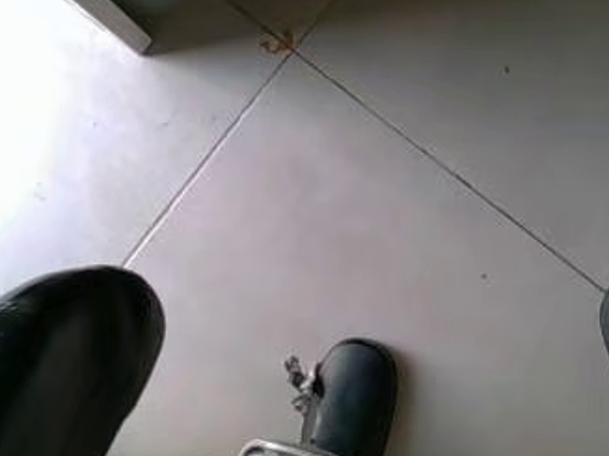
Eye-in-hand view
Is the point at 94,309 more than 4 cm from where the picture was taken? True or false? true
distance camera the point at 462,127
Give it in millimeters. around 682 mm
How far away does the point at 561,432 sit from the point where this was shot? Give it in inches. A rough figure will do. around 26 in
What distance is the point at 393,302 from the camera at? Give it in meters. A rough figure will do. around 0.68 m
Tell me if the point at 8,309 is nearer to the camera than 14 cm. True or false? true
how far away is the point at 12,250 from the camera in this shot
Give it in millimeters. around 707 mm
